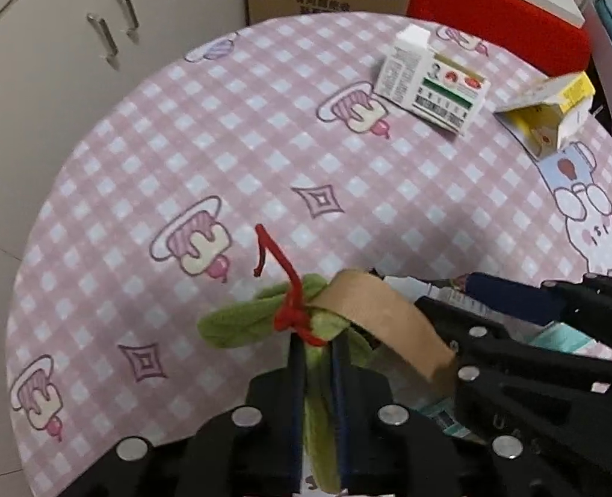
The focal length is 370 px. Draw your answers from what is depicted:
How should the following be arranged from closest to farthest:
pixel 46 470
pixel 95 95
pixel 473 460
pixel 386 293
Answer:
pixel 473 460
pixel 386 293
pixel 46 470
pixel 95 95

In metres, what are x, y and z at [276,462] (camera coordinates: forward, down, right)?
(0.066, 0.043, -0.006)

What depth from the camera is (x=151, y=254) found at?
21.2cm

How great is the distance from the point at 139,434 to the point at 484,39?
1.50m

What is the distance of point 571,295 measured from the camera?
137mm

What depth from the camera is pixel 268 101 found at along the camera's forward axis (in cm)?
25.2

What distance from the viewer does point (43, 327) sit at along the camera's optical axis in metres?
0.19

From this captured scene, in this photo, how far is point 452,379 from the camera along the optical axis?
123 mm

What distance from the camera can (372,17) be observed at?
0.29 m

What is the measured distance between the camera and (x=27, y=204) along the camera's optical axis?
0.42m

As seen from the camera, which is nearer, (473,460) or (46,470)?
(473,460)

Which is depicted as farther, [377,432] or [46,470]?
[46,470]

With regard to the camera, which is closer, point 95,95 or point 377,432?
point 377,432

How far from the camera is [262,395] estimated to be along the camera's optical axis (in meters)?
0.09

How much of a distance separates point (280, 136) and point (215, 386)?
16.4 cm

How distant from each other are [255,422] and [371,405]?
2.8cm

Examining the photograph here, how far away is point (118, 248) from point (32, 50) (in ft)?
1.19

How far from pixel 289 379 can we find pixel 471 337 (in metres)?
0.08

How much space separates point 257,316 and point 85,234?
15.2cm

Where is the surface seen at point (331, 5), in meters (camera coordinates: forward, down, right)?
(0.854, -0.666, 0.065)

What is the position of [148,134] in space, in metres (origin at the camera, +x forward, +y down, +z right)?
(0.241, -0.082, -0.114)

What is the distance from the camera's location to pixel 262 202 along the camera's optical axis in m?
0.23

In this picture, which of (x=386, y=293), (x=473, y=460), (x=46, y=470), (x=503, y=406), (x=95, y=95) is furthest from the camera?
(x=95, y=95)
